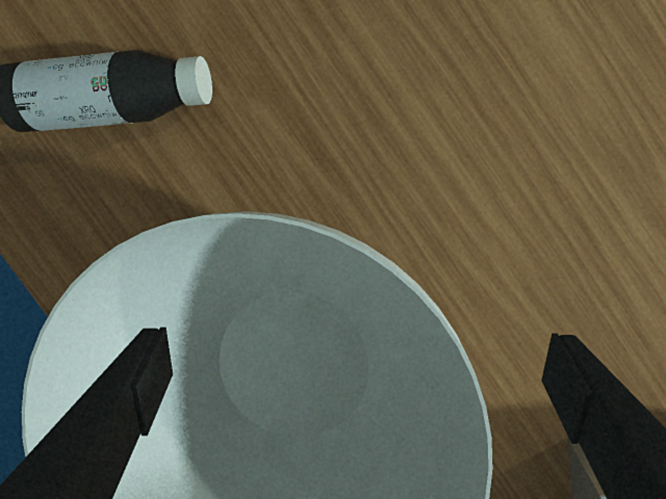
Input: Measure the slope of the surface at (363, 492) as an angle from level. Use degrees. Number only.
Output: 53
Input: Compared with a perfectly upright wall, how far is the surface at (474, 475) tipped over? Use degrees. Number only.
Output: 9
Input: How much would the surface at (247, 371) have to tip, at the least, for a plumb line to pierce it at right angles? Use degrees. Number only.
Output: 0
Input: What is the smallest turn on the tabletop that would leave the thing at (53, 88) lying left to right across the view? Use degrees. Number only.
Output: 4
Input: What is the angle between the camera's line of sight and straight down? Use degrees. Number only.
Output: 12
